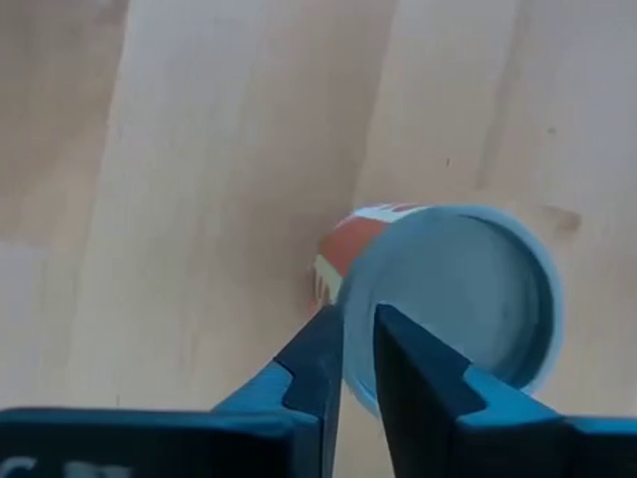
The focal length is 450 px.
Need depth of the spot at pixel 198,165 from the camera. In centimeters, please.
~16.3 centimeters

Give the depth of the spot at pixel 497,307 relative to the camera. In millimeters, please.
~131 millimeters

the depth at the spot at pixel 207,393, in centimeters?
~17.0 centimeters

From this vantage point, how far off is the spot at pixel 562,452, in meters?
~0.037 meters

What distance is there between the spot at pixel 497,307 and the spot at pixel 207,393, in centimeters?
~11.0 centimeters

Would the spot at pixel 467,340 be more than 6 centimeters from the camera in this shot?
yes

